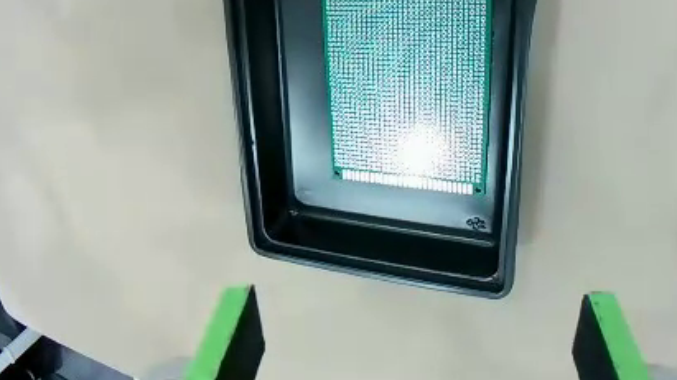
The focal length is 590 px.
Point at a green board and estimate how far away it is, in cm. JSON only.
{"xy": [404, 4], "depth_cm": 26.1}
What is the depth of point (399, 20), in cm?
26.5
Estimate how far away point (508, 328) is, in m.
0.31
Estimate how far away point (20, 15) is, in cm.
33.0
